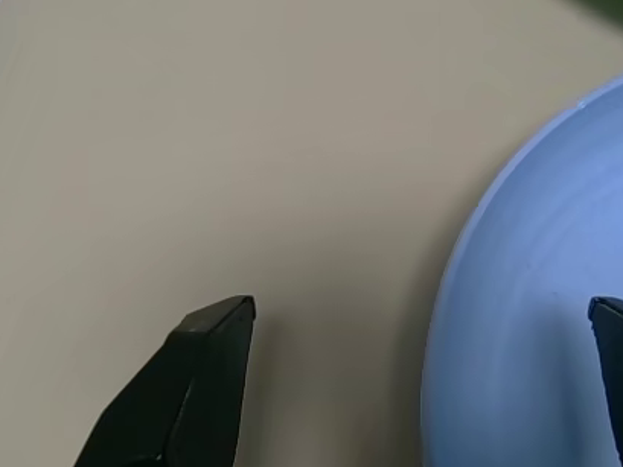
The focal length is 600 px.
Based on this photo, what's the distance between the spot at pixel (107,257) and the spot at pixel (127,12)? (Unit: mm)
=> 85 mm
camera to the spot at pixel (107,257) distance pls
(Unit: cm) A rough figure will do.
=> 17 cm
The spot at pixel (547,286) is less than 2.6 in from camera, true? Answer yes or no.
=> no
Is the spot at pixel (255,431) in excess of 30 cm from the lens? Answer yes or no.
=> no
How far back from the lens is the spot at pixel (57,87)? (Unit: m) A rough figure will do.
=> 0.20 m
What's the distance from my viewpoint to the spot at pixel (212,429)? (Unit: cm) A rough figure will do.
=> 10 cm
